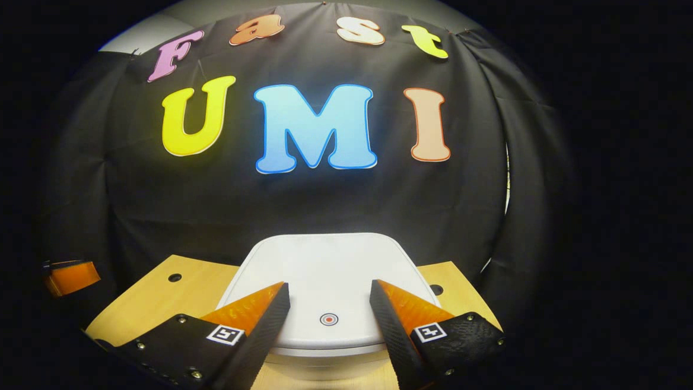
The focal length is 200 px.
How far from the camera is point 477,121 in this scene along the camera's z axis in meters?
0.564

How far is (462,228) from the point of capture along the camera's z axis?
65.4cm

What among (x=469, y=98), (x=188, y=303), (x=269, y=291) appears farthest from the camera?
(x=469, y=98)

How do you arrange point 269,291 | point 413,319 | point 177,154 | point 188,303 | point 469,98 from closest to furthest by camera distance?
point 413,319 < point 269,291 < point 188,303 < point 177,154 < point 469,98

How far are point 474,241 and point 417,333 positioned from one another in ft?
2.731

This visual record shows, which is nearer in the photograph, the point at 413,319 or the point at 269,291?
the point at 413,319

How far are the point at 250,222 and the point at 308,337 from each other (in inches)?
20.09

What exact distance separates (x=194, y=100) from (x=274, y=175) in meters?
0.443

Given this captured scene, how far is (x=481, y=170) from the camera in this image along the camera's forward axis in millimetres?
608

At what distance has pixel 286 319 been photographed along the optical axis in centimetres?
11.4

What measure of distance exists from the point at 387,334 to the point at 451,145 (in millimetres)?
663

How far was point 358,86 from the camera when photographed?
1.599 ft

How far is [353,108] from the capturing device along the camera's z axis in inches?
19.64

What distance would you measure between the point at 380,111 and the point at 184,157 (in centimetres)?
64.6

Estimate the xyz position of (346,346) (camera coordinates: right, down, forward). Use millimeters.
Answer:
(4, 121, 94)

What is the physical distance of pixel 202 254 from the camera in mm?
530

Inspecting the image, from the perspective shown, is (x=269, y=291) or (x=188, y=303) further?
(x=188, y=303)

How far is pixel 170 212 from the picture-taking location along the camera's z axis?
18.59 inches

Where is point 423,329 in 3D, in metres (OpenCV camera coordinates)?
(0.039, 0.070, 0.063)

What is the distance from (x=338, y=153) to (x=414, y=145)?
242 mm

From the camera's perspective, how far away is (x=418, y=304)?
0.099m

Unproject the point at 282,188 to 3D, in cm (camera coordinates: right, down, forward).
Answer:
(-18.0, -2.2, 52.3)

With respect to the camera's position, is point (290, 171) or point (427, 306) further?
point (290, 171)
